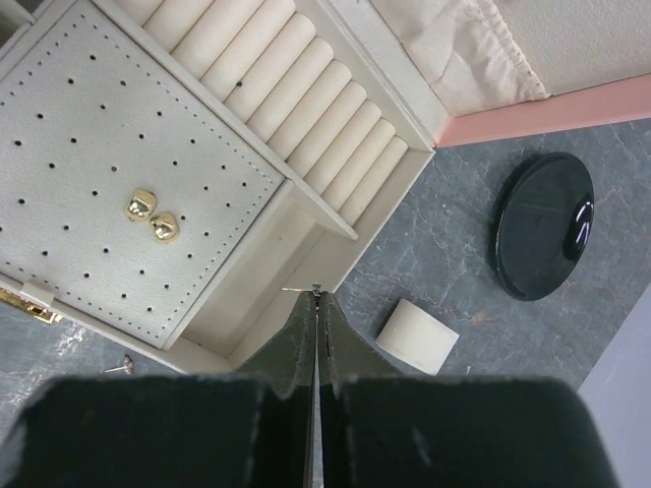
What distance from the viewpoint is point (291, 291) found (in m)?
0.234

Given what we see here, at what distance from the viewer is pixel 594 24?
14.5 cm

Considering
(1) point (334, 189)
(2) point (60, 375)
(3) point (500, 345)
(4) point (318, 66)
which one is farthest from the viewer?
(3) point (500, 345)

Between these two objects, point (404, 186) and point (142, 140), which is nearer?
point (142, 140)

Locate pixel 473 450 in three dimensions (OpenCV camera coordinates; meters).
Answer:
(0.011, 0.016, 0.030)

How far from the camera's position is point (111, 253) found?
0.520 ft

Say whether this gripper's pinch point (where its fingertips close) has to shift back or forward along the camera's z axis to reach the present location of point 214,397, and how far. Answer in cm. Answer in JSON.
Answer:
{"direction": "back", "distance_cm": 11.6}

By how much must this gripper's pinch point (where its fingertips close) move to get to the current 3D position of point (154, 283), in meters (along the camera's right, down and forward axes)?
(-0.071, -0.004, 0.020)

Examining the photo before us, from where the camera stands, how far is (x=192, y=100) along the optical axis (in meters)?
0.161

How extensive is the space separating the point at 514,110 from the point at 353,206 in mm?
92

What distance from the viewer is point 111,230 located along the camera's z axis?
157mm

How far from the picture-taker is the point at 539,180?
0.378 meters

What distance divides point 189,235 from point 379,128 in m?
0.115

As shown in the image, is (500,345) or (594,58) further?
(500,345)

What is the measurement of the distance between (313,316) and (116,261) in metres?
0.092

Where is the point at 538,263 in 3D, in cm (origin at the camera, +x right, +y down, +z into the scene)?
(22.4, 2.0, 41.2)

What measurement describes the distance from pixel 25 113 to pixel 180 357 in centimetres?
12.0

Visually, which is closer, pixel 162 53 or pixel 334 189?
pixel 162 53

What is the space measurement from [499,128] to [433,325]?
0.181 metres

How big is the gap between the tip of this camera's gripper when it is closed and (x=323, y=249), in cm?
8.7

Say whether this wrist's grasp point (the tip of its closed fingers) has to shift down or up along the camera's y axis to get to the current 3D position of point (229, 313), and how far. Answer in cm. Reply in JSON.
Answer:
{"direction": "down", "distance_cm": 2.0}

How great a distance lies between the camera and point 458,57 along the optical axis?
0.608 feet

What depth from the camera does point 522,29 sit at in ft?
0.521

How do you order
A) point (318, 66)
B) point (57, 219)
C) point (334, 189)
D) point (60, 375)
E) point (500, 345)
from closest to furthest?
1. point (57, 219)
2. point (318, 66)
3. point (334, 189)
4. point (60, 375)
5. point (500, 345)

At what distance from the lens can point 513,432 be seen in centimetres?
3.1

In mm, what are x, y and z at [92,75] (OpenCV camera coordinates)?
(-84, -61, 142)

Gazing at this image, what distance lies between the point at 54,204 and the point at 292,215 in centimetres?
11.7
